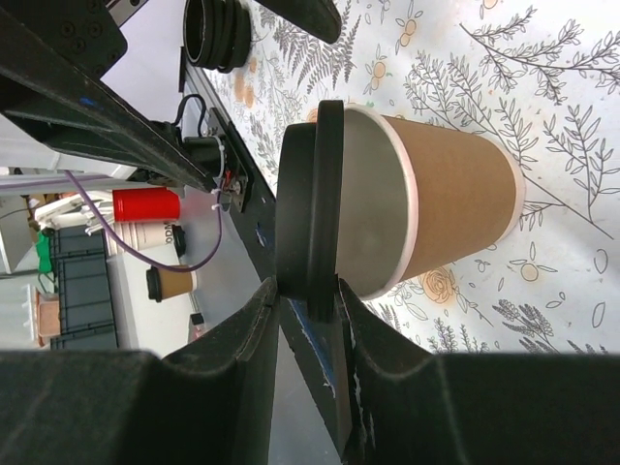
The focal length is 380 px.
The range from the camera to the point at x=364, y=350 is 7.8 centimeters.
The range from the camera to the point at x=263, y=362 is 8.4 centimeters.
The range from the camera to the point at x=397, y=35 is 25.6 centimeters.
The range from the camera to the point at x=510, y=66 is 19.2 centimeters.
